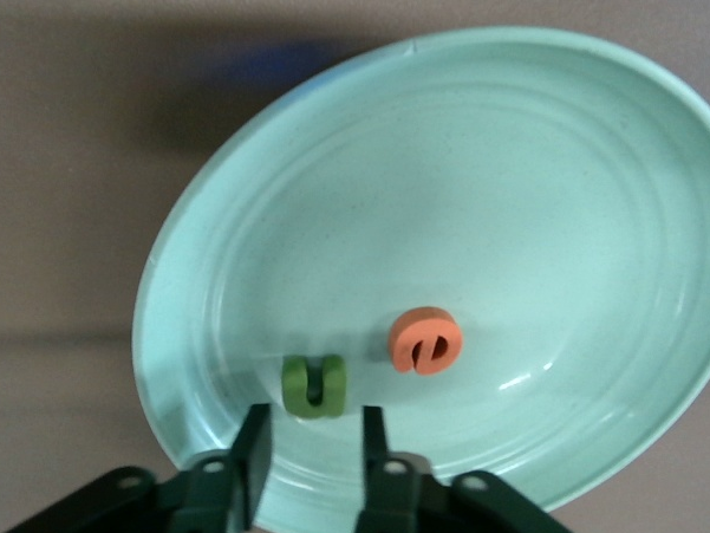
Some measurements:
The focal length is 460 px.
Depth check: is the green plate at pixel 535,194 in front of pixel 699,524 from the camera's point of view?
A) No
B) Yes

B) Yes

